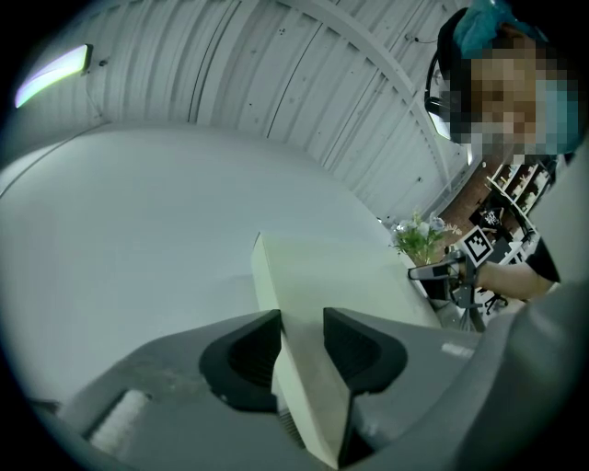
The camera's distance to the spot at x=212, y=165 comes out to 0.40 m.
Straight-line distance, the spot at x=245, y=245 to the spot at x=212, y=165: 0.36 m.
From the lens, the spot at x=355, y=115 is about 1.17 m away.
